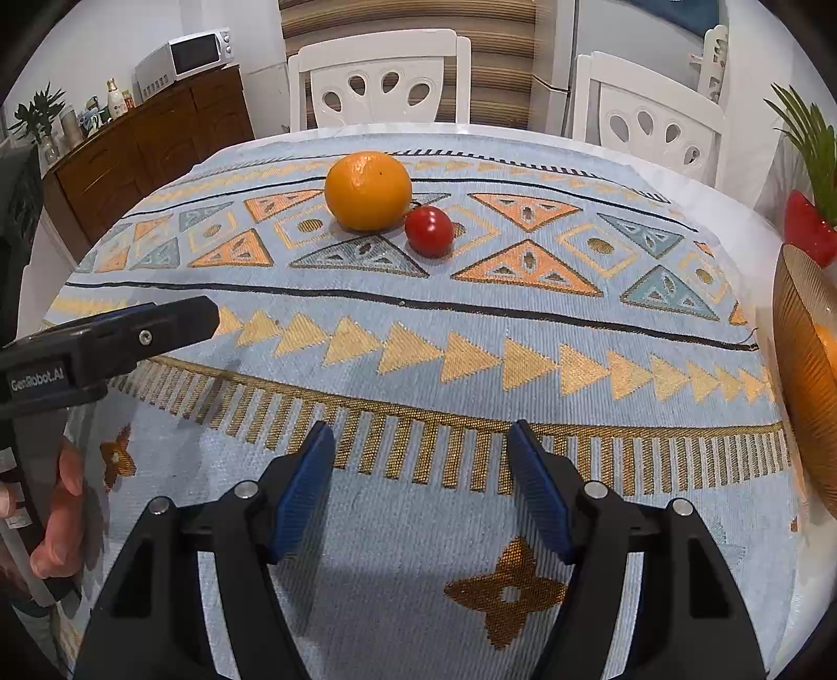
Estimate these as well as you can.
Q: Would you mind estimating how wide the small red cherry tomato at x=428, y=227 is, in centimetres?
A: roughly 2.7 centimetres
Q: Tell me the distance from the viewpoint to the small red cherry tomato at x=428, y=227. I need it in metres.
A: roughly 0.173 metres
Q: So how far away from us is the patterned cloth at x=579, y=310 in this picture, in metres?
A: roughly 0.156 metres
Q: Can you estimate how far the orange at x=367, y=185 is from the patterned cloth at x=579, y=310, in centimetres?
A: roughly 14.0 centimetres
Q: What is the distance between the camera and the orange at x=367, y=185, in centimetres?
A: roughly 17.4 centimetres
